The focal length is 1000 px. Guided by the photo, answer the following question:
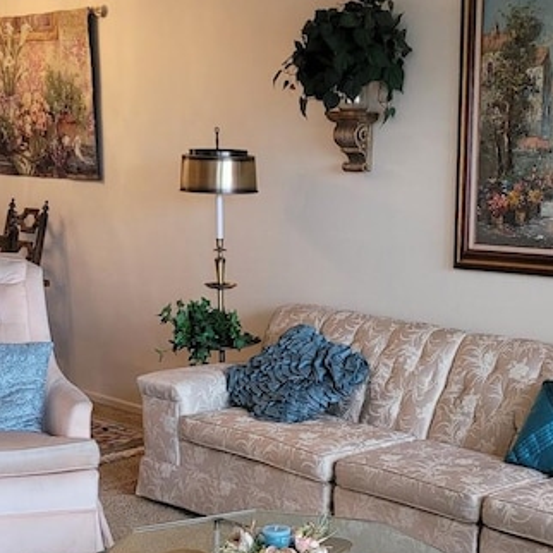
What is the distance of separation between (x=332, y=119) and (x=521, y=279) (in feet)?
3.57

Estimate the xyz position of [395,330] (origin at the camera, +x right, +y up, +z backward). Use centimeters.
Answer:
(50, -23, -420)

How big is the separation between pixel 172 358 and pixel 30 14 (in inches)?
87.8

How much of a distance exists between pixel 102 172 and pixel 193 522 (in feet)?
10.8

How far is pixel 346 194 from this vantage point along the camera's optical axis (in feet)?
15.2

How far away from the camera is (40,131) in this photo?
628 centimetres

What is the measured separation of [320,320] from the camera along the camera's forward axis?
452 centimetres

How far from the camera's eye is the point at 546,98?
12.5 ft

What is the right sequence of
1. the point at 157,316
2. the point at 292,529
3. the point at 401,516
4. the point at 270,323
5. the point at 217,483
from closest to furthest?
1. the point at 292,529
2. the point at 401,516
3. the point at 217,483
4. the point at 270,323
5. the point at 157,316

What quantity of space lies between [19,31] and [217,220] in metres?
2.08

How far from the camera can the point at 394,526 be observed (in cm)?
336

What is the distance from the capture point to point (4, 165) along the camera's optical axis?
21.7 feet

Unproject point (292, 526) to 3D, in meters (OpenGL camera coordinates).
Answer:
(0.05, -0.72, -2.87)

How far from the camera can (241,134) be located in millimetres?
5089

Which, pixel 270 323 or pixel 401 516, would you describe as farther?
pixel 270 323

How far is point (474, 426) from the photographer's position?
3704mm

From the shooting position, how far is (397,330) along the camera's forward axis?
13.8 ft

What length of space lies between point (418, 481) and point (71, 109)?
3.59 m

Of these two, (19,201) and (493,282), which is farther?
(19,201)

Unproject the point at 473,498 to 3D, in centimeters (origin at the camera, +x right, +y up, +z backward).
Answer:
(62, -71, -311)

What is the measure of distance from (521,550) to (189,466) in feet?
5.31

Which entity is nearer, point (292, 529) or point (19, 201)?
point (292, 529)

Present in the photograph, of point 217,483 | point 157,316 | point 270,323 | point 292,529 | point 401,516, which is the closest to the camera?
point 292,529
